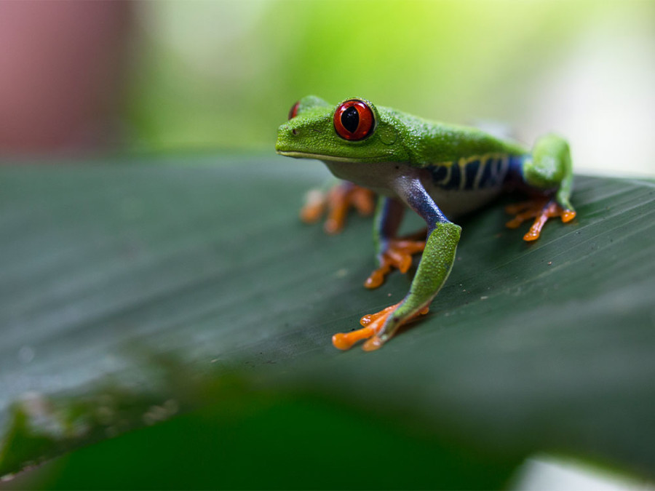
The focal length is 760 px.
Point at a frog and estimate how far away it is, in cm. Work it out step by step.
Pixel: (423, 189)
Edges: (277, 152), (574, 213)
Span in the image = sqrt((574 - 277)^2 + (213 - 152)^2) = 303 px
Real span ≈ 4.7 cm
Depth = focal length * real span / span in the image = 760 * 4.7 / 303 = 11.8 cm
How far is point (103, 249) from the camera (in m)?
0.142
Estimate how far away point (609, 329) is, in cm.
7.8
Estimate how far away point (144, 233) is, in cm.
14.7
